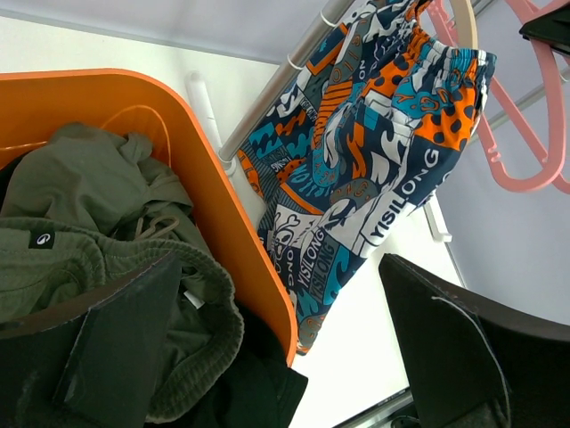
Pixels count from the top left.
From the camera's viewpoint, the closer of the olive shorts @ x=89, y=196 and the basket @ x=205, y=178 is the olive shorts.
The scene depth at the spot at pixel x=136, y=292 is 10.4 cm.
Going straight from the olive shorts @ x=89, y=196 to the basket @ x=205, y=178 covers 13.8 cm.
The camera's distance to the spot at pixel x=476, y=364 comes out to 7.7 cm.
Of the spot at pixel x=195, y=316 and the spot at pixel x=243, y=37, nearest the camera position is the spot at pixel x=195, y=316.
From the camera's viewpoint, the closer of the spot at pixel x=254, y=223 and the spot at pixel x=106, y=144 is the spot at pixel x=106, y=144.
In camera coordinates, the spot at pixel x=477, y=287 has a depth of 84.3 cm.
